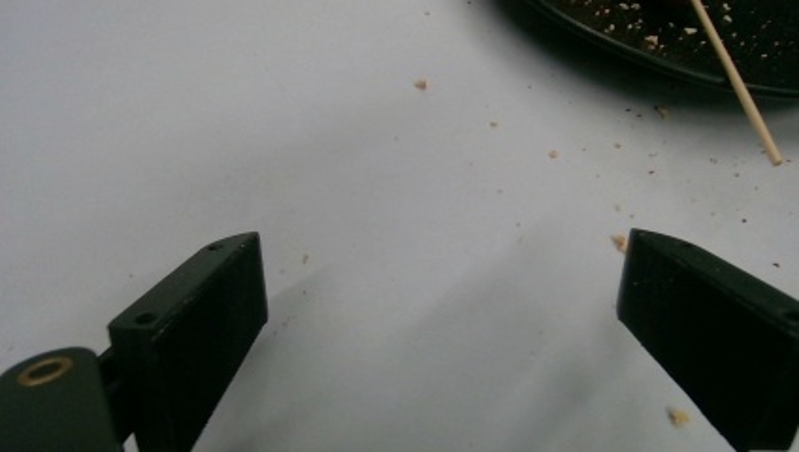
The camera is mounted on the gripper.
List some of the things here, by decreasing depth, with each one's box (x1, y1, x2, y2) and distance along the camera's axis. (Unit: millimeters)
black plate: [526, 0, 799, 98]; 178 mm
brown crumb: [667, 407, 690, 428]; 104 mm

